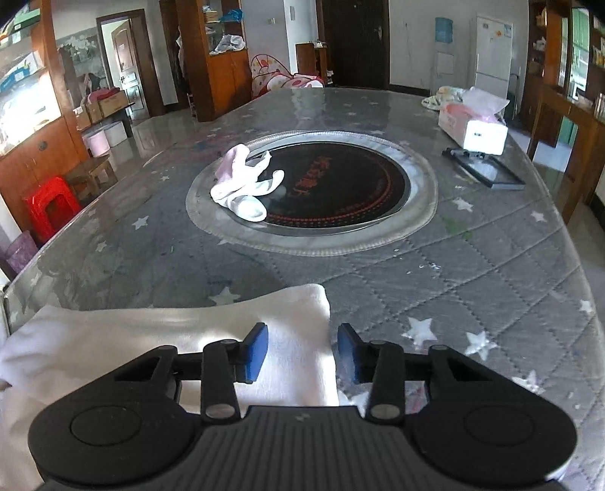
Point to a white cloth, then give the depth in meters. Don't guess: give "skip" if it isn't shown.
(182,340), 0.161 meters
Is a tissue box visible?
Yes.
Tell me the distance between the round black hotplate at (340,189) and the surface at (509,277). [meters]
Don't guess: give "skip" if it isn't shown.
0.207
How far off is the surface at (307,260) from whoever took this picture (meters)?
0.234
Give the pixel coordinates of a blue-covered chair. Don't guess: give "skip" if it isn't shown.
skip
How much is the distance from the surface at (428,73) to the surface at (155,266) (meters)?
4.293
